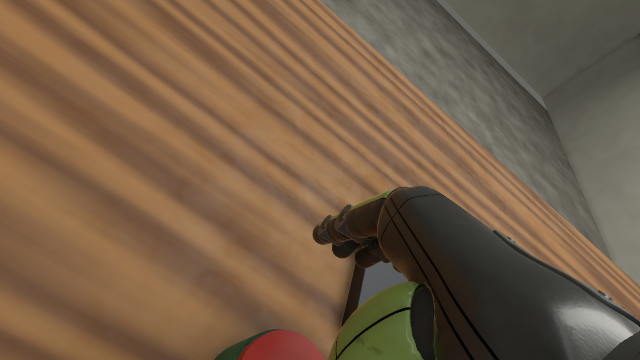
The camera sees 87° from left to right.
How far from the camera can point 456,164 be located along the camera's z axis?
626mm

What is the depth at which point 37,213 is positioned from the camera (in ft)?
0.72

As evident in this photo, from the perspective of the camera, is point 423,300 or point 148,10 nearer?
point 423,300

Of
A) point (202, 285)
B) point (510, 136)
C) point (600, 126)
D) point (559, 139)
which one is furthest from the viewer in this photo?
point (559, 139)

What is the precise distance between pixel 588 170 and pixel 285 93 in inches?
223.08

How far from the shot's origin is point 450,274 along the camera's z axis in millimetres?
88

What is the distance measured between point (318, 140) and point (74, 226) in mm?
269

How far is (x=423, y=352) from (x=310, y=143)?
0.34 metres

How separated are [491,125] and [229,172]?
157.33 inches

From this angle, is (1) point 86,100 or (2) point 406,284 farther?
(1) point 86,100

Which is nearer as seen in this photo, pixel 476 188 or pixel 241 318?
pixel 241 318

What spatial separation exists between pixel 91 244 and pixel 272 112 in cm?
23.5

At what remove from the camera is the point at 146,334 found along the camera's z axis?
0.22 meters

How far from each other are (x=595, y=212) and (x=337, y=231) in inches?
209.71

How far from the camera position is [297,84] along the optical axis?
0.46 meters

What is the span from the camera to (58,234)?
0.22m

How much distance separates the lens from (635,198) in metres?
3.94

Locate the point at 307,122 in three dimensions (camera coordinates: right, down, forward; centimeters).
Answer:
(-1.6, -7.3, 43.1)

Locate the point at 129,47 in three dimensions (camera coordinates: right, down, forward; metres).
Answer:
(-0.185, -0.129, 0.329)

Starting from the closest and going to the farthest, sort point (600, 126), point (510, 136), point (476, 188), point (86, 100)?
1. point (86, 100)
2. point (476, 188)
3. point (510, 136)
4. point (600, 126)

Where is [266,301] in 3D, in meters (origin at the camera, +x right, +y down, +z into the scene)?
(-0.044, 0.100, 0.278)

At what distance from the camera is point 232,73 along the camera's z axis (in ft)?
1.30

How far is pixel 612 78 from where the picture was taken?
5.32m
